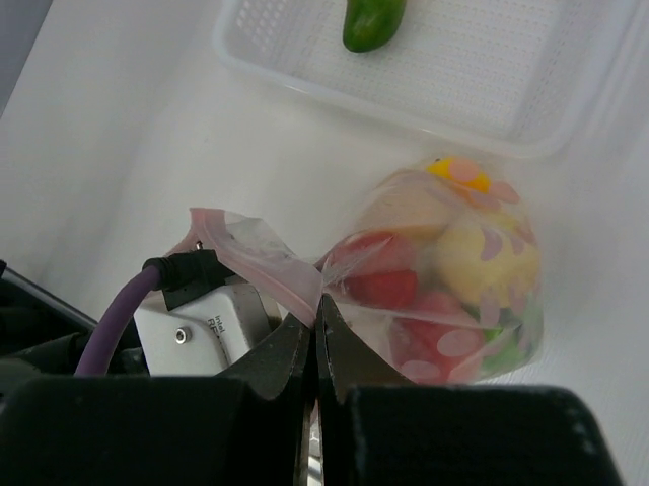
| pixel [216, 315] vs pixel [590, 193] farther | Pixel [590, 193]. |
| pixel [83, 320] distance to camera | 0.517 m. |
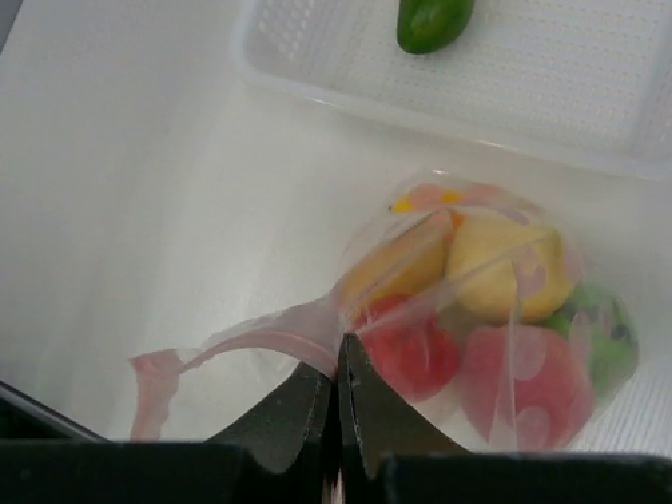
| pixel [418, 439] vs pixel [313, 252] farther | Pixel [313, 252]. |
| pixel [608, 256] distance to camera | 0.397 m. |
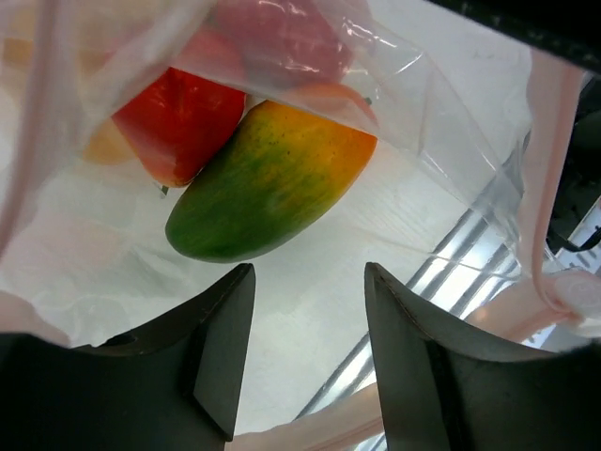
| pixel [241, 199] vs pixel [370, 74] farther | Pixel [370, 74]. |
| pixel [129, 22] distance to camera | 0.244 m. |
